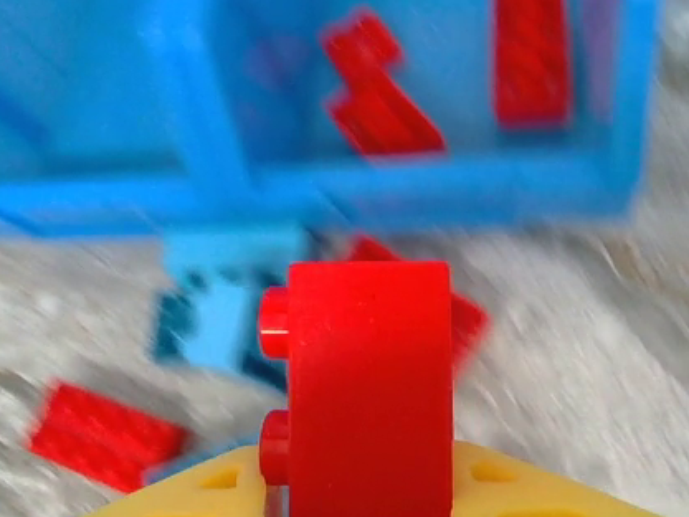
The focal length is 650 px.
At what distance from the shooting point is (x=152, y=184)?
10.37 inches

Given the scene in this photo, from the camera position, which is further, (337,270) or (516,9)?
(516,9)

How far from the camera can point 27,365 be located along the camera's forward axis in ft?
1.033

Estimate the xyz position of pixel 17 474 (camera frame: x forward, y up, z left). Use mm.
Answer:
(296, -98, 149)

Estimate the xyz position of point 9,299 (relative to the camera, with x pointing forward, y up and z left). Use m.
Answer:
(0.331, -0.021, 0.172)

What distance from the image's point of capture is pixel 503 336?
26.5 centimetres

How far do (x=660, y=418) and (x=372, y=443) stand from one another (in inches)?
8.16

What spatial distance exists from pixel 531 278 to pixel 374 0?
17.0cm

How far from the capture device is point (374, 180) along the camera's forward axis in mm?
241

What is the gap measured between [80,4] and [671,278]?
35.3 cm

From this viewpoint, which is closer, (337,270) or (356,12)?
(337,270)

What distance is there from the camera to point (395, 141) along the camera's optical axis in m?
0.280

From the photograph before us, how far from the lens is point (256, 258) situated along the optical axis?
0.269 meters

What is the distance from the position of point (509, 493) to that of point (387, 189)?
6.84 inches

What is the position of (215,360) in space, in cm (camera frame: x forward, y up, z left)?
(22.2, -3.5, 4.4)

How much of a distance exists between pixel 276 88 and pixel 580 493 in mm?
231

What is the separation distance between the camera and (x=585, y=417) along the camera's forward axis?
247 mm

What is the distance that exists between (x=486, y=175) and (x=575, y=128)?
77 mm

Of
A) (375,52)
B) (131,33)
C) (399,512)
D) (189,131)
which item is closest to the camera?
(399,512)

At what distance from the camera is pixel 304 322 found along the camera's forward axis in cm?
7.3

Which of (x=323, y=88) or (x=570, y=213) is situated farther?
(x=323, y=88)

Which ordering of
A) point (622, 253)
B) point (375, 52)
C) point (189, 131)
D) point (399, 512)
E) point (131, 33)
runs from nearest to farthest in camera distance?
point (399, 512), point (189, 131), point (622, 253), point (375, 52), point (131, 33)

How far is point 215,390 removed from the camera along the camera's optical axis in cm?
28.6
